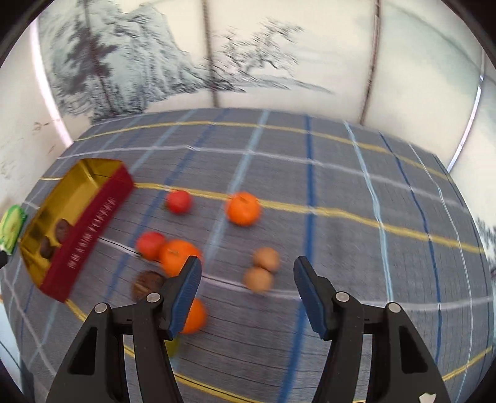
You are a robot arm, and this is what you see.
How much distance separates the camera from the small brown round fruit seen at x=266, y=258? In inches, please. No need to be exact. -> The camera is 7 in from the small brown round fruit seen at x=266, y=258.
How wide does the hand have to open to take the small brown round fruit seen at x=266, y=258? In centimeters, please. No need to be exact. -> Around 3 cm, I'd say.
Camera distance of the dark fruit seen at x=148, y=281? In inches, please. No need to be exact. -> I'd estimate 6 in.
